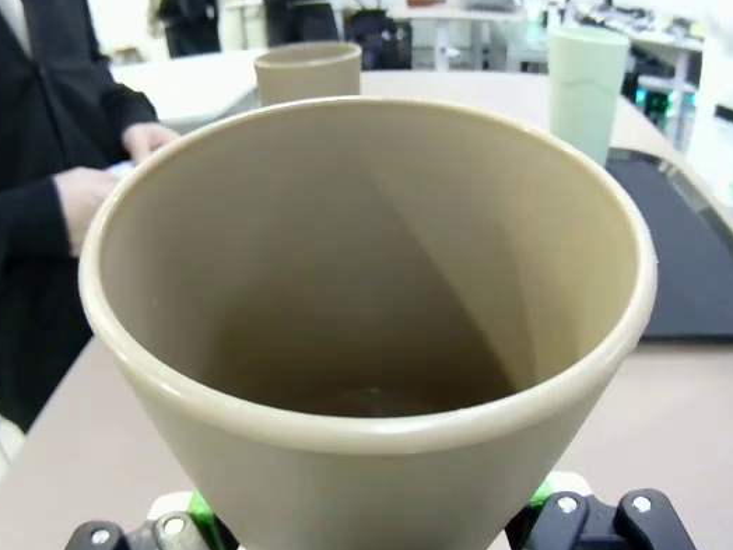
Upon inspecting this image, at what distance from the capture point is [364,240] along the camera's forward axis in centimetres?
11.9

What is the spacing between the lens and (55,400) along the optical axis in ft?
0.97

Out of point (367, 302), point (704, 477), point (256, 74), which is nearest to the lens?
point (367, 302)

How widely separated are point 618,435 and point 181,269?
0.26 metres

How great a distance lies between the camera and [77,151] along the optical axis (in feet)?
1.53

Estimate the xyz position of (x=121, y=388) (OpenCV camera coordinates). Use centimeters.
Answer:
(-16.3, 7.6, 30.7)

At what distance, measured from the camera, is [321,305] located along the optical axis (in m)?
0.13

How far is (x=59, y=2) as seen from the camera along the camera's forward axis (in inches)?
16.69

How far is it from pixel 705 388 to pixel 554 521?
0.27 metres

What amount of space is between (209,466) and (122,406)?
276 mm

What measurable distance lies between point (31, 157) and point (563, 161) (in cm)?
50.1

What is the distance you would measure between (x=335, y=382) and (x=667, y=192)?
1.668ft

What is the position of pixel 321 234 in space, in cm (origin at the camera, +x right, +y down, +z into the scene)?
(-1.0, -0.9, 11.6)

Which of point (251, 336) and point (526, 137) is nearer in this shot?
point (526, 137)

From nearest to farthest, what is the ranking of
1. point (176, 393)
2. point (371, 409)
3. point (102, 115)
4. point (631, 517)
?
point (176, 393) < point (631, 517) < point (371, 409) < point (102, 115)

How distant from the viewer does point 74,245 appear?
410 millimetres

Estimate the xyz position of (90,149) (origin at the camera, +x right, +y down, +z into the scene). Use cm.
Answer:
(-30.2, -13.9, 49.1)

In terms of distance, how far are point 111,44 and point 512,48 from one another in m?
4.48

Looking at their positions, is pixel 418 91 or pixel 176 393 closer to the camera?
pixel 176 393

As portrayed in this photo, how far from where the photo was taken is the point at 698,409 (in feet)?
0.88

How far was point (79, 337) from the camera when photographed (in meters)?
0.49

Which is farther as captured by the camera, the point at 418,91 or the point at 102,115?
the point at 418,91

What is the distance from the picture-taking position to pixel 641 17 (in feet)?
6.53
